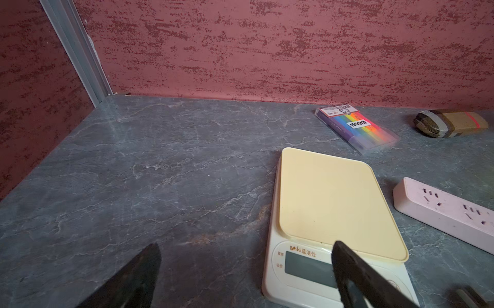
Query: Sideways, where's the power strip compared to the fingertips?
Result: right 24.1cm
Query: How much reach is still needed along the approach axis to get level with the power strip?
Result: ~9.7cm
